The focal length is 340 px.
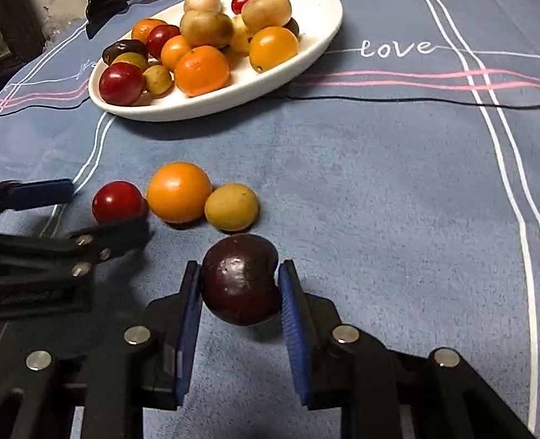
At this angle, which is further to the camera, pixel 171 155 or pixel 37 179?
pixel 37 179

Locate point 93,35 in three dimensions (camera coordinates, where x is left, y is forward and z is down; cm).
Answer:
(31.8, 48.3, -32.9)

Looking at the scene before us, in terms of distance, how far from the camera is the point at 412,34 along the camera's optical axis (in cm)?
24.8

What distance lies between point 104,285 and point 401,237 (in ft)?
0.54

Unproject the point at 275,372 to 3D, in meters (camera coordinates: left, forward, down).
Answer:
(-0.003, 0.134, 0.066)

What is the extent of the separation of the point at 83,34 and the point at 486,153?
2.161 feet

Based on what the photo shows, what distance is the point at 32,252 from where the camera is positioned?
11.2 cm

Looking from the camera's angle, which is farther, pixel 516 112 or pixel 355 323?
pixel 516 112

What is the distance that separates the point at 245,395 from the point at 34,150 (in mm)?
317

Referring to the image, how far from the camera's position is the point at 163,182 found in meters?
0.17

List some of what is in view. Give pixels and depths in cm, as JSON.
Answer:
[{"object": "napped blue tablecloth", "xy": [385, 212], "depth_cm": 16.7}]

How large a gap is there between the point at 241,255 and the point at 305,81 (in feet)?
0.58

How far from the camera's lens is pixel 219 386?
134mm

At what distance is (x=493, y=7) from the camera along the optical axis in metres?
0.25

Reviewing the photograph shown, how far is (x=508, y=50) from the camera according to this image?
20.7cm

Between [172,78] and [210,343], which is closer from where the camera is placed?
[210,343]

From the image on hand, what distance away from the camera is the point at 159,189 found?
17.4 cm

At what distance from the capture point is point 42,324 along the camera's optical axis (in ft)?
0.55
